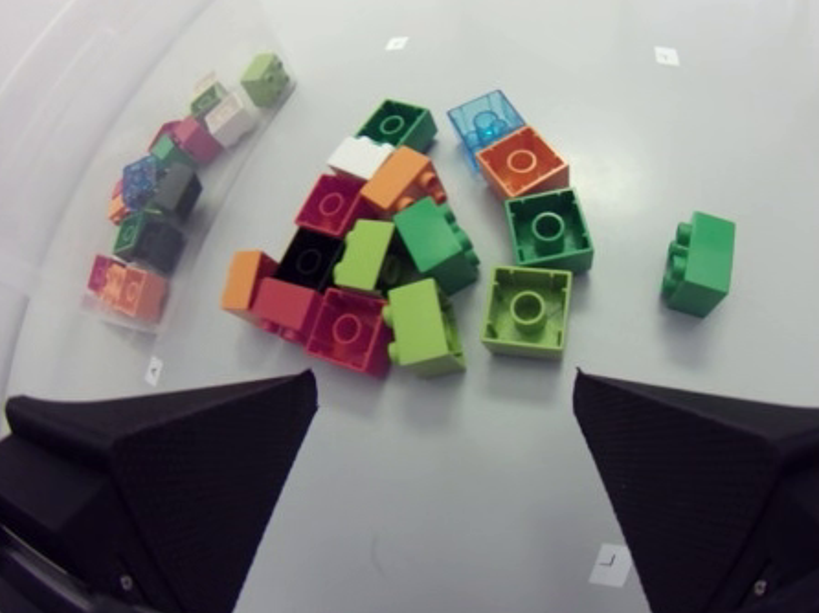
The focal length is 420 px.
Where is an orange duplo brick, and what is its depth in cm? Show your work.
Position in the image: (406, 180)
Endpoints: (387, 213), (430, 161)
Span in pixels = √((430 − 387)² + (213 − 161)²) = 67 px
True span ≈ 3.1 cm
Distance = focal length × true span / span in pixels = 420 × 3.1 / 67 = 19.4 cm
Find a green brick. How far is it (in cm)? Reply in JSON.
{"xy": [695, 285], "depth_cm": 13.4}
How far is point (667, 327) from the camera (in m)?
0.16
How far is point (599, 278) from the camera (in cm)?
17.5
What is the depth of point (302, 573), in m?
0.15
